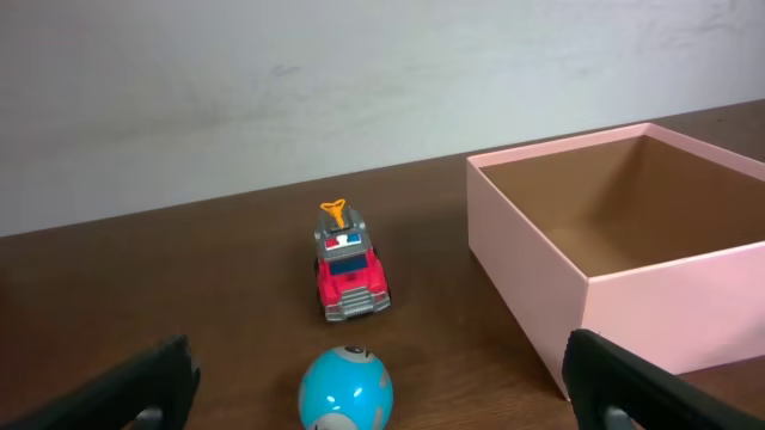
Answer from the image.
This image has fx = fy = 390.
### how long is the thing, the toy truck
4.3 inches

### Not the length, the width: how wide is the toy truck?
2.0 inches

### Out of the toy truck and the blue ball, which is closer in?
The blue ball

